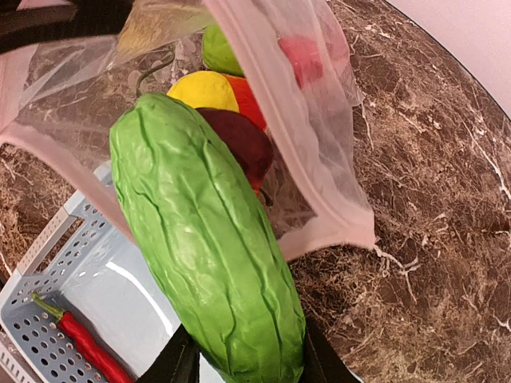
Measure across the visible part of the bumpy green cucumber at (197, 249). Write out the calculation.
Real size: about 3.7 cm
Edge pixels: (152, 272), (266, 215)
Size in the image = sqrt((266 - 152)^2 + (272 - 215)^2) = 127 px
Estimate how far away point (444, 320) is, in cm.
27.1
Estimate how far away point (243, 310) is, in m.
0.07
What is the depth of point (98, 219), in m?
0.23
